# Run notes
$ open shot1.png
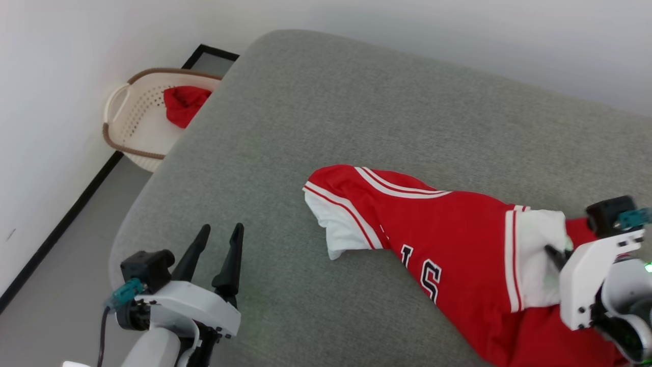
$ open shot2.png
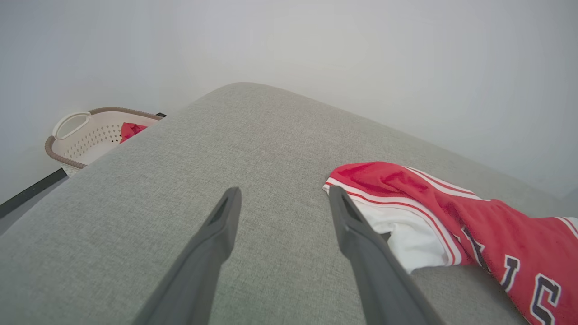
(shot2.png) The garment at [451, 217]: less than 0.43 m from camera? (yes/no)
yes
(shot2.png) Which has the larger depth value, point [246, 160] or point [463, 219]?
point [246, 160]
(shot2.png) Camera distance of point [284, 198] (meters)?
0.236 m
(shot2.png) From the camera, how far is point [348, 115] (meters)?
0.414 m
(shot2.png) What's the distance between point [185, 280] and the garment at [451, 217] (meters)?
0.222 m
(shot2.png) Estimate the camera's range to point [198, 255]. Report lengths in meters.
0.068 m
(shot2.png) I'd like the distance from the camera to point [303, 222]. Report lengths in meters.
0.220 m
